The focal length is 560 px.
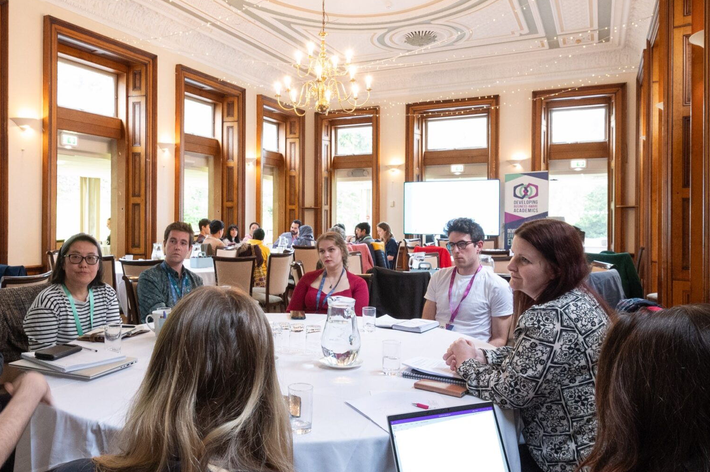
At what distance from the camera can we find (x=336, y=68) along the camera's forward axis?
28.9 feet

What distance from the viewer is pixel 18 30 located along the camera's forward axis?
571 cm

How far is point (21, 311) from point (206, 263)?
3977 mm

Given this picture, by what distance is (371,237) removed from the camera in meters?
10.8

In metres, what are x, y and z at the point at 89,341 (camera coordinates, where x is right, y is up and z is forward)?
(-1.15, -0.45, 2.30)

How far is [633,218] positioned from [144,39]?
7.87 m

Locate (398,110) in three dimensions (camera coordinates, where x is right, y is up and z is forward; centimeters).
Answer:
(80, 247, 1125)

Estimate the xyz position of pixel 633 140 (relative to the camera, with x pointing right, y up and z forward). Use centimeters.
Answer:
(440, 155, 970)

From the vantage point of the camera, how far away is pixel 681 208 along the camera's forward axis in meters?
4.45

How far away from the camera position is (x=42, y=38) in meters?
6.00

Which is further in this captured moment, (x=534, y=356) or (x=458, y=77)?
(x=458, y=77)

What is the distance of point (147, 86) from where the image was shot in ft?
25.1

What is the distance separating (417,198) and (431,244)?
94 centimetres

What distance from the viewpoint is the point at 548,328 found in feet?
5.46

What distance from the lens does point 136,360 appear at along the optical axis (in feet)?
6.64

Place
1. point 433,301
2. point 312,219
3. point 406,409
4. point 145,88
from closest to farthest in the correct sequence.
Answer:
point 406,409 → point 433,301 → point 145,88 → point 312,219

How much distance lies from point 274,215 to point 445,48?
463cm

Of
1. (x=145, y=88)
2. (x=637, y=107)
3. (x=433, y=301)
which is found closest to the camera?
(x=433, y=301)

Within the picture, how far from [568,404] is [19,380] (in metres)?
1.54

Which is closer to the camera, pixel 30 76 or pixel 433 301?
pixel 433 301

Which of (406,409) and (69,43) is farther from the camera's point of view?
(69,43)

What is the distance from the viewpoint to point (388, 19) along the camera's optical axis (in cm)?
824

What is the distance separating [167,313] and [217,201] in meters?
7.72
